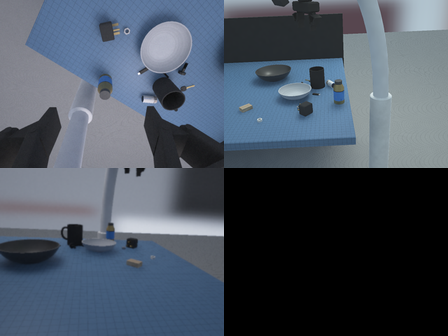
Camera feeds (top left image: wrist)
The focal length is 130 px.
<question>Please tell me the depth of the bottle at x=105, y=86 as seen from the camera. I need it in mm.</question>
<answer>About 374 mm</answer>
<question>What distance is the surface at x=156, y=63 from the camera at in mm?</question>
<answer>About 417 mm</answer>
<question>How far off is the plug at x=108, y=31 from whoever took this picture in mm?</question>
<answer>About 338 mm</answer>
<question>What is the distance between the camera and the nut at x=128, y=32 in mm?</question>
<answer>About 374 mm</answer>
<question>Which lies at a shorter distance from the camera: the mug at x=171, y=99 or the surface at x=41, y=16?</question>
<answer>The surface at x=41, y=16</answer>
